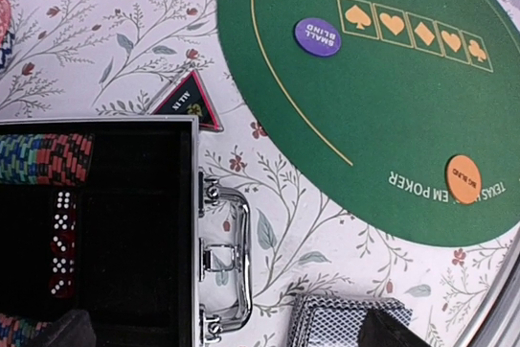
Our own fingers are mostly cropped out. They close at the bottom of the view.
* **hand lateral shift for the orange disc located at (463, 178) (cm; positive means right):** 23.5
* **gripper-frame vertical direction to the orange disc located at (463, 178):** down
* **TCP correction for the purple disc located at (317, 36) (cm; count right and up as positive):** [8.7, 7.6]
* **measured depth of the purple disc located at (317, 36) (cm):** 29.2
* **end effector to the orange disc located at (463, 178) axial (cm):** 17.4
